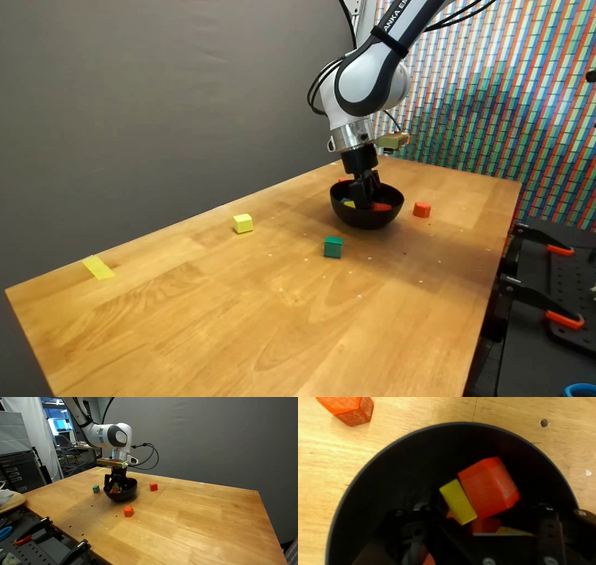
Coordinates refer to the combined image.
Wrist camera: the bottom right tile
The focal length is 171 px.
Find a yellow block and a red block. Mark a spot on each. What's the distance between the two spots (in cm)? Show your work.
Yellow block: pixel (458, 501), depth ≈ 14.2 cm
Red block: pixel (487, 490), depth ≈ 12.8 cm
Offset across the image ≈ 2.3 cm
Depth offset = 14.2 − 12.8 = 1.4 cm
Total distance = √(offset across the image² + depth offset²) = √(2.3² + 1.4²) = 2.7 cm
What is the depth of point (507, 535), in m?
0.096
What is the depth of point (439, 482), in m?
0.169
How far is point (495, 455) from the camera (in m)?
0.139
